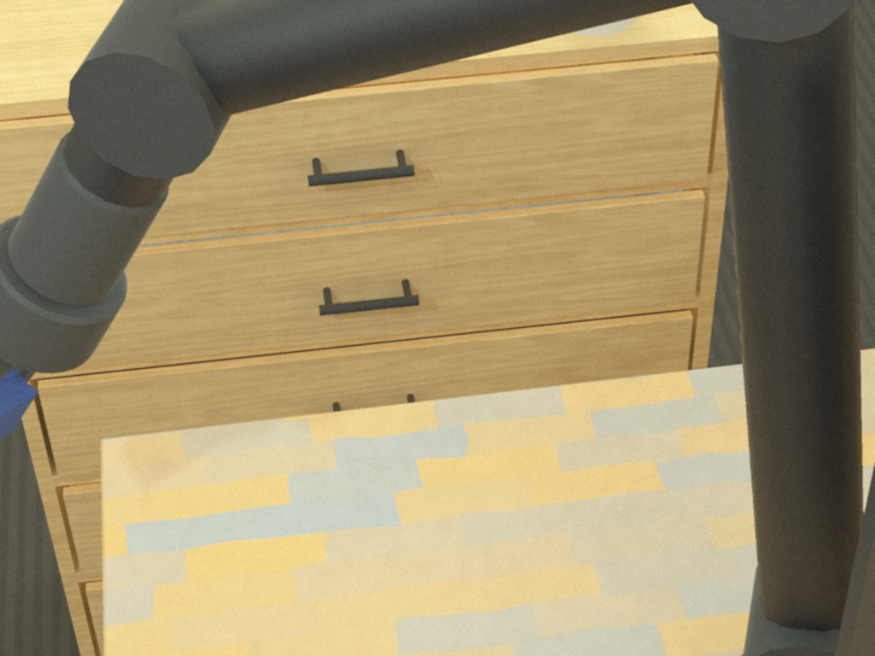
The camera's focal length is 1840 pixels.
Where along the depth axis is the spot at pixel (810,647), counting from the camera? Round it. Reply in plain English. Depth: 98 cm.
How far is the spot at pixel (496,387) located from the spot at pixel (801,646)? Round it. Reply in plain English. About 102 cm.
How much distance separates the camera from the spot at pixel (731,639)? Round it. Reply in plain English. Its depth is about 116 cm.
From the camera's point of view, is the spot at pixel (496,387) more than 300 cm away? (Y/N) N.
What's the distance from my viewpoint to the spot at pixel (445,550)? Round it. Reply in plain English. Roughly 122 cm from the viewpoint.
